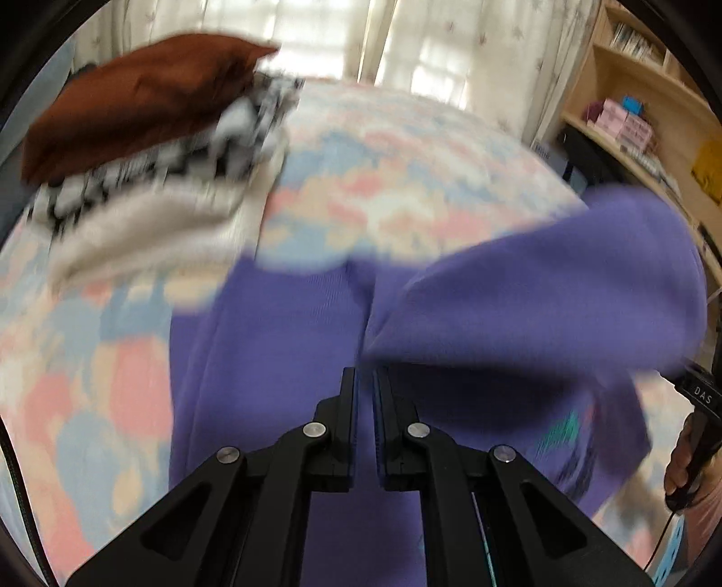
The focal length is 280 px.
How far from the camera would you say pixel x=520, y=212 is (mm)? -> 445 mm
What depth would a depth sensor at the camera report for the pastel patchwork bedspread near x=406, y=171 (mm)? -> 430 mm
need distance the pastel patchwork bedspread near x=406, y=171 to pixel x=475, y=100
Measure in mm. -> 1003 mm
Depth-wise, pixel x=475, y=100 or pixel x=276, y=233: which comes first? -> Pixel x=276, y=233
What's the z-distance of pixel x=330, y=524 from the camera (mm)? -> 135 mm
